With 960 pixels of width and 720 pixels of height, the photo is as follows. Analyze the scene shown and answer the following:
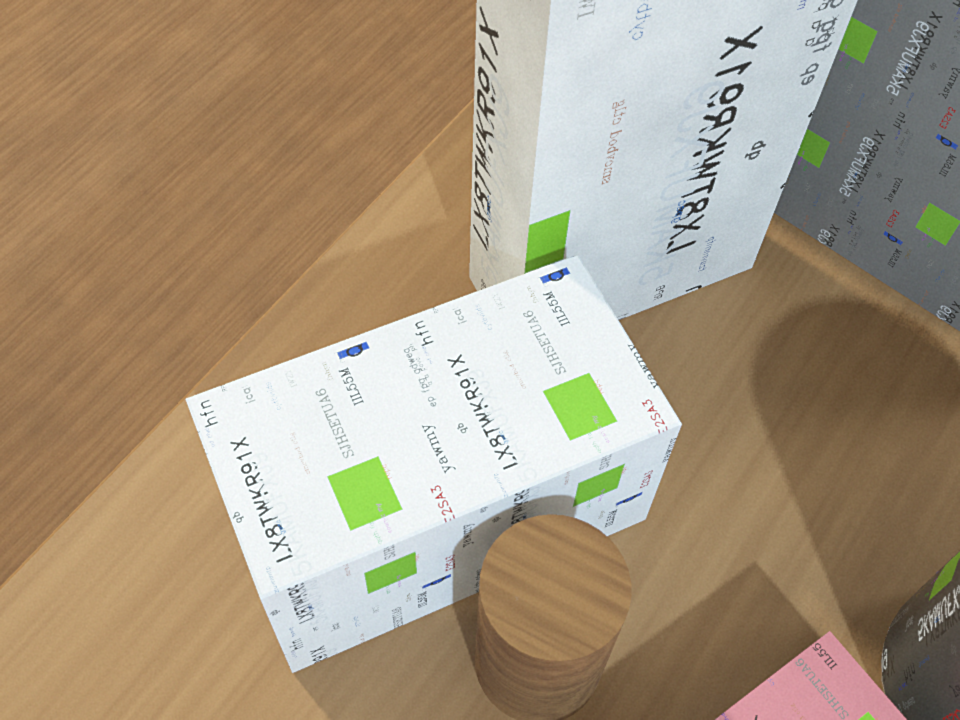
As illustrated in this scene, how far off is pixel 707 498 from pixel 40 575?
222mm

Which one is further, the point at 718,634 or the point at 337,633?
the point at 718,634

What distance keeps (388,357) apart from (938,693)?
181 millimetres

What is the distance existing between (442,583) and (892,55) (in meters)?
0.219

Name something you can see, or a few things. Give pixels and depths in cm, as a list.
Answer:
- cylinder (548,616): 29.8 cm

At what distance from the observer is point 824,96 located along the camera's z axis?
396 mm

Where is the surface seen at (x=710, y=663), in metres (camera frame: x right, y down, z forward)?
(0.073, 0.096, 0.362)

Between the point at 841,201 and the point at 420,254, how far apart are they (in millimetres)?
158

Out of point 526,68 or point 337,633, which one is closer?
point 526,68

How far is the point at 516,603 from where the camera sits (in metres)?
0.299

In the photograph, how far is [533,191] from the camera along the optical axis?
1.092ft

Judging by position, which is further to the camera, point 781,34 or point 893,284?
point 893,284

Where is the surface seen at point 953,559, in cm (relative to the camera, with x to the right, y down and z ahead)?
(13.5, 5.7, 32.7)

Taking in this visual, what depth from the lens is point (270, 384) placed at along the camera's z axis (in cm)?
32.8

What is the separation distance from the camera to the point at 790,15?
31.8 centimetres

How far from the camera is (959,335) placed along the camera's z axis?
427 millimetres

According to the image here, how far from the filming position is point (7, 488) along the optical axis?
1.093 m

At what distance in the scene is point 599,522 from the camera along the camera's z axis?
1.203 feet
